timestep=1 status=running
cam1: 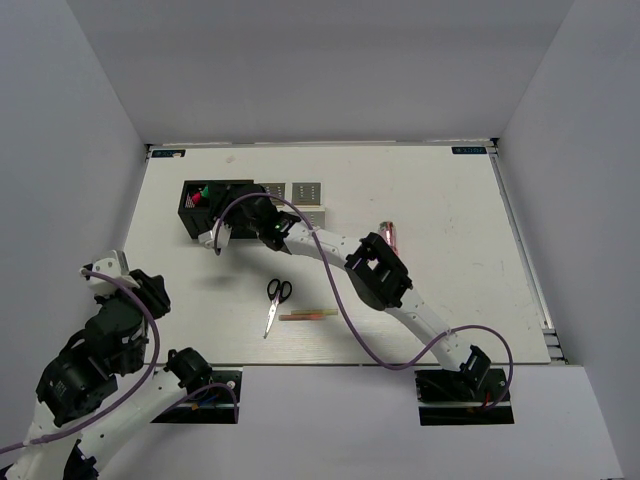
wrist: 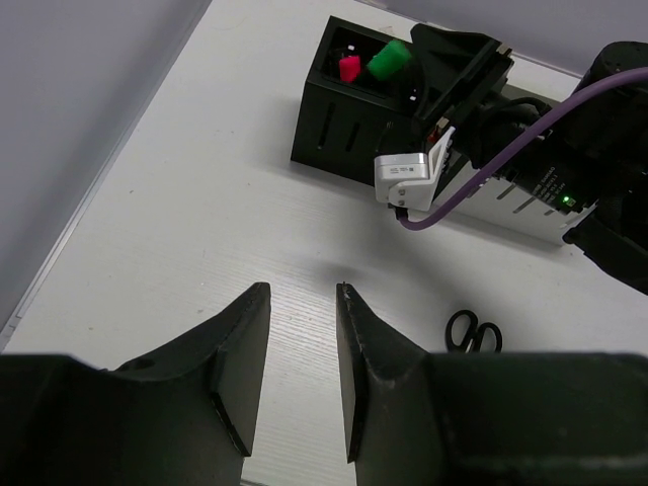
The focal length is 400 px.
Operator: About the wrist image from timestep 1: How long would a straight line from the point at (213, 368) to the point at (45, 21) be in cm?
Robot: As the crow flies, the point at (213, 368) to the point at (45, 21) is 41.0 centimeters.
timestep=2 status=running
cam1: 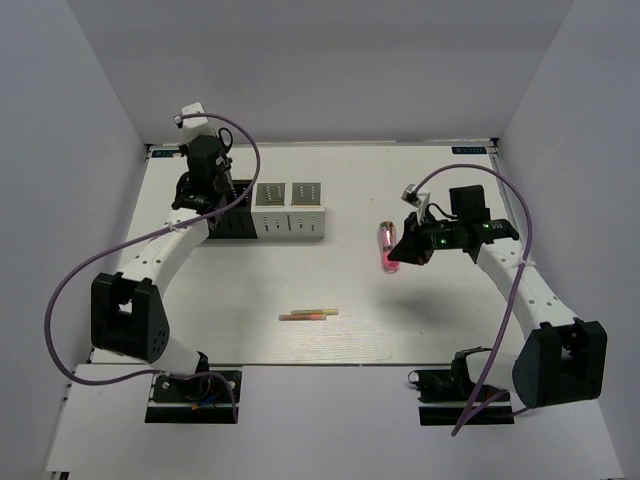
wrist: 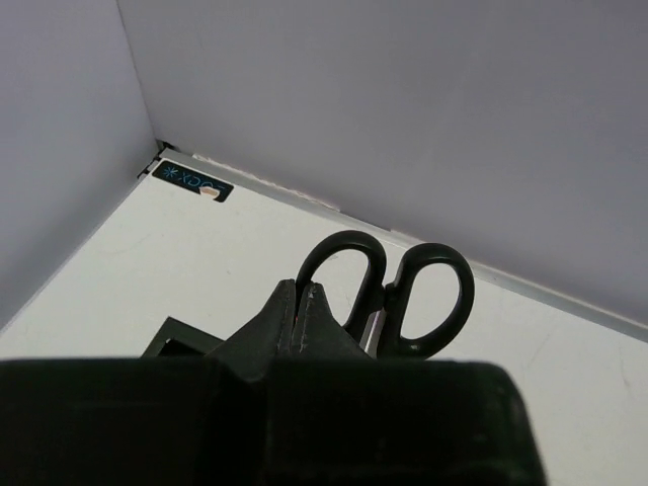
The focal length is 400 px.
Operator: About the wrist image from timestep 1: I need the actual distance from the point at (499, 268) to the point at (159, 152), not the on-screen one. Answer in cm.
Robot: The distance from the point at (499, 268) to the point at (159, 152) is 43.7 centimeters.
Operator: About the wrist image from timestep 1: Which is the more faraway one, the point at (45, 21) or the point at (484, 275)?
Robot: Between the point at (45, 21) and the point at (484, 275), the greater distance from the camera belongs to the point at (484, 275).
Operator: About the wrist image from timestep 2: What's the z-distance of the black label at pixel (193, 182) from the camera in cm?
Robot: Measured from the camera, the black label at pixel (193, 182) is 54.7 centimeters away.
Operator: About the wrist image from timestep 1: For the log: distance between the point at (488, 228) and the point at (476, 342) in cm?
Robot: Measured in 3D, the distance from the point at (488, 228) to the point at (476, 342) is 15.5 centimeters.
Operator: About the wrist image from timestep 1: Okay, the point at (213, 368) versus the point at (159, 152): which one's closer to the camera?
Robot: Between the point at (213, 368) and the point at (159, 152), the one that comes first in depth is the point at (213, 368).
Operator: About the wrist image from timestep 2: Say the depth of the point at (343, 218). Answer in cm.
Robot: The range from the camera to the point at (343, 218) is 54.7 centimeters.
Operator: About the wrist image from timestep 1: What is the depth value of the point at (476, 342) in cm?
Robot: The point at (476, 342) appears at a camera distance of 43.8 centimeters.
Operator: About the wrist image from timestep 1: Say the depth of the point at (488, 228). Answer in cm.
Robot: From the lens, the point at (488, 228) is about 51.0 centimeters away.
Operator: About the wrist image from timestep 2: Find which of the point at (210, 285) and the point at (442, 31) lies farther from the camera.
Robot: Of the point at (210, 285) and the point at (442, 31), the more distant from the viewpoint is the point at (210, 285).
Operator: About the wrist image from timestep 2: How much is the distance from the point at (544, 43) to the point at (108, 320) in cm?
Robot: Taking depth into account, the point at (544, 43) and the point at (108, 320) are 48.5 centimeters apart.
